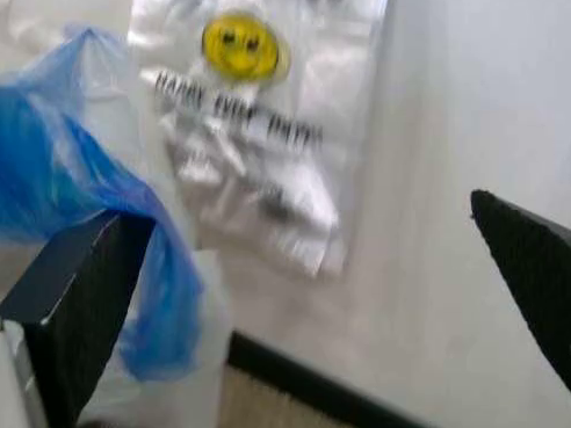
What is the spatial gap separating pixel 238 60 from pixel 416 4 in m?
0.215

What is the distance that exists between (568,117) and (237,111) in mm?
370

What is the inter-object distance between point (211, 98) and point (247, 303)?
0.238 metres

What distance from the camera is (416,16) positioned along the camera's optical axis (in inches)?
17.20

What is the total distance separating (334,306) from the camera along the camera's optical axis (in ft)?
1.752

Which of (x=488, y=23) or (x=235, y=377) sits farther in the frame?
(x=235, y=377)

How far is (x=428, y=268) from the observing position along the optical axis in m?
0.487

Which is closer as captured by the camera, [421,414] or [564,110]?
[564,110]

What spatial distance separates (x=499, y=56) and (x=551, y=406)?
0.326 meters

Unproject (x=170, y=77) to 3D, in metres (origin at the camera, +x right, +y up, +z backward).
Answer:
(-0.154, 0.136, -0.488)

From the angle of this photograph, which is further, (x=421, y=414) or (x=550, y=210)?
(x=421, y=414)

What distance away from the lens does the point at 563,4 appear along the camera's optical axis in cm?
39.5

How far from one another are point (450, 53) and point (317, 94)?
0.158 metres

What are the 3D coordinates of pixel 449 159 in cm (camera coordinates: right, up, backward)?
(19.6, 4.9, -45.6)

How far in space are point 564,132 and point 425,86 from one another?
0.151 metres

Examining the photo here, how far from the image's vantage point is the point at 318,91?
432 mm

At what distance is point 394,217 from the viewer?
19.21 inches

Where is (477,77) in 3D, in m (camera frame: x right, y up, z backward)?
(0.219, 0.117, -0.431)

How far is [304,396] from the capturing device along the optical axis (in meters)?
0.567

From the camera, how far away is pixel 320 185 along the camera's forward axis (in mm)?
440

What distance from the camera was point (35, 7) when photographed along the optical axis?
1.973ft
